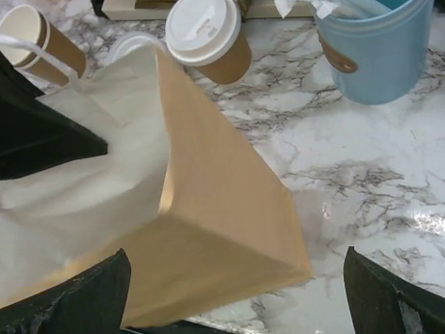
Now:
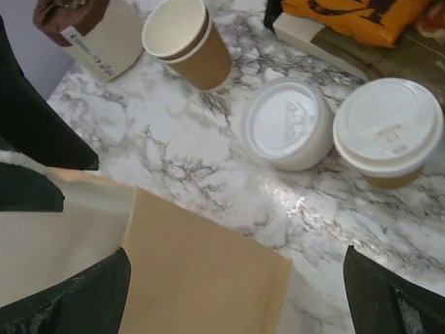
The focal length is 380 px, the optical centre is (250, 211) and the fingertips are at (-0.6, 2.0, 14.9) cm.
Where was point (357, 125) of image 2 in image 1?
[181, 34]
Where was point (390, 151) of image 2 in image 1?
[207, 37]
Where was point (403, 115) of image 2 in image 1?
[207, 11]
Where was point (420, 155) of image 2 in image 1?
[230, 33]
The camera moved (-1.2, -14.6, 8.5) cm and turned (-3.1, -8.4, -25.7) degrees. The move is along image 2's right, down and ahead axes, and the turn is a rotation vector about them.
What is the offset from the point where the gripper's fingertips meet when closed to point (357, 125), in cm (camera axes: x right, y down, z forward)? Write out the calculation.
In image 1: (181, 34)
Lens distortion: small
With the camera's turn undone = (181, 34) rotated by (3.1, 8.4, 25.7) degrees = (325, 8)
Disparity in y = 8 - 125 = -117 px
Pixels from centre = 8 - 211 = -203 px
Depth = (focal length * move down - pixels from centre * move ahead) / disparity = (380 * (-14.6) - (-203) * 8.5) / (-117) = (-5548 - (-1725.5)) / (-117) = -3822.5 / (-117) = 32.7 cm
Right of the camera = (x - centre x) * depth / focal length = (357 - 250) * 32.7 / 380 = 9.2 cm
Down from the camera = (y - centre y) * depth / focal length = (125 - 211) * 32.7 / 380 = -7.4 cm
From the fingertips = (right, down, depth) - fingertips = (9.2, -7.4, 32.7) - (-0.6, 2.0, 14.9) = (9.8, -9.4, 17.8) cm
Between the fingers? no
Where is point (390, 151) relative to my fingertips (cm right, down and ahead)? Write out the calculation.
In image 1: (207, 37)
Lens distortion: small
With the camera's turn undone = (207, 37) rotated by (3.1, 8.4, 25.7) degrees = (348, 21)
Disparity in y = 21 - 151 = -130 px
Pixels from centre = 21 - 211 = -190 px
Depth = (focal length * move down - pixels from centre * move ahead) / disparity = (380 * (-14.6) - (-190) * 8.5) / (-130) = (-5548 - (-1615)) / (-130) = -3933 / (-130) = 30.3 cm
Right of the camera = (x - centre x) * depth / focal length = (390 - 250) * 30.3 / 380 = 11.2 cm
Down from the camera = (y - centre y) * depth / focal length = (151 - 211) * 30.3 / 380 = -4.8 cm
From the fingertips = (right, down, depth) - fingertips = (11.2, -4.8, 30.3) - (-0.6, 2.0, 14.9) = (11.8, -6.8, 15.4) cm
Between the fingers? no
